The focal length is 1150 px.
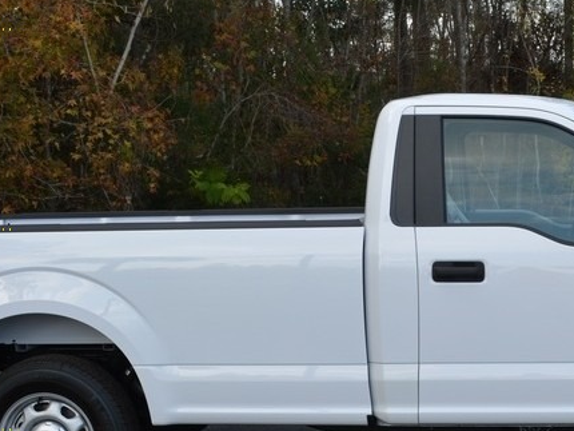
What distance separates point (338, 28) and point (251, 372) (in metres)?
16.0

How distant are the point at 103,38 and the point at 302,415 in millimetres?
9518

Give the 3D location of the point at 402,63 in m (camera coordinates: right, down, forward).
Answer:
(2.24, -2.94, 22.24)

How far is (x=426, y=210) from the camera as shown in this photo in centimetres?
546

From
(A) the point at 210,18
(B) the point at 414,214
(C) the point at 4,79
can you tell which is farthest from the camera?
(A) the point at 210,18

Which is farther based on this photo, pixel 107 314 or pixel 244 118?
pixel 244 118

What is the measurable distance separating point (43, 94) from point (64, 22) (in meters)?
1.77

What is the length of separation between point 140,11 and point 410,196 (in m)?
8.72

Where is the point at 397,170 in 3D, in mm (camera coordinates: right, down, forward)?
(534, -220, 5540)

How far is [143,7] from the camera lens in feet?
44.7

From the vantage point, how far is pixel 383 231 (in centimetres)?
544

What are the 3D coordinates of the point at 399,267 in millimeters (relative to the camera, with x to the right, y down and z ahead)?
(533, 246, 5387)

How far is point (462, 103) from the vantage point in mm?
5611

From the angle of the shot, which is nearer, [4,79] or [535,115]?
[535,115]

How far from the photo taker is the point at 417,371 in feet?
17.8

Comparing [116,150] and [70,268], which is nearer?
[70,268]

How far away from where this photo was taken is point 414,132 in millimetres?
5602

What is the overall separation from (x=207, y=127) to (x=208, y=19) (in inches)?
65.5

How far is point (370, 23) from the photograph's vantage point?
21667 millimetres

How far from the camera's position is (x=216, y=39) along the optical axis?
1724cm

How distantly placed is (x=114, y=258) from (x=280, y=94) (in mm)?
13458

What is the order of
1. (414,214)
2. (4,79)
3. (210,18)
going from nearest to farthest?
1. (414,214)
2. (4,79)
3. (210,18)

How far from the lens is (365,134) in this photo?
19.9 metres
